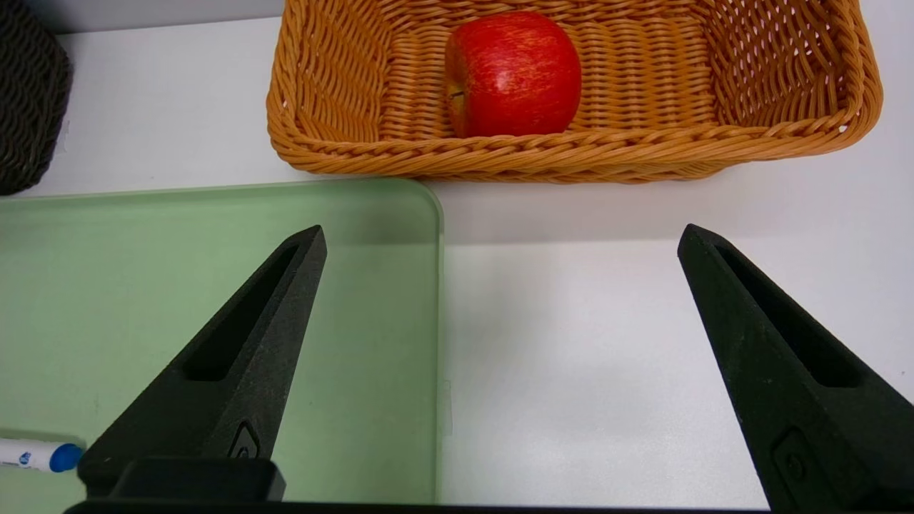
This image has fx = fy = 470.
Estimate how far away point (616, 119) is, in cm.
30.9
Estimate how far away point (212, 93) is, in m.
0.365
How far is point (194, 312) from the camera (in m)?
0.303
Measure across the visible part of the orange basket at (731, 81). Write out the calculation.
True size ≈ 29.6 cm
Opposite edges: (269, 91), (882, 91)
Size in the image = 882 - 269 = 613 px
